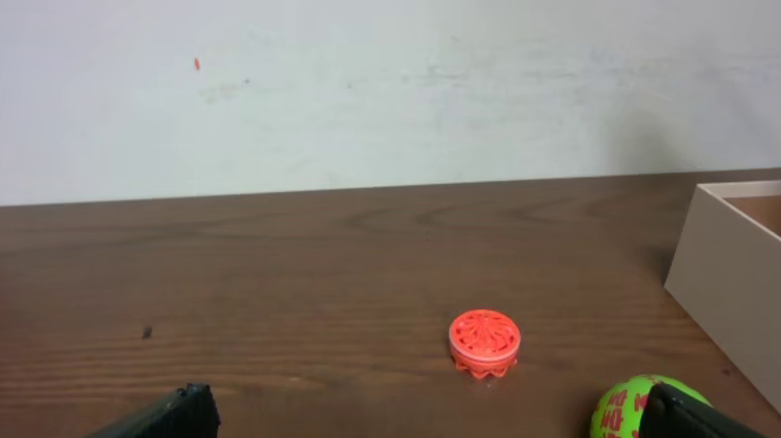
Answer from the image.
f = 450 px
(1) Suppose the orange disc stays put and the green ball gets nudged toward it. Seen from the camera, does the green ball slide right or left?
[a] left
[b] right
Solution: [a]
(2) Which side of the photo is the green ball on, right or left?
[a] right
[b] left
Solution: [a]
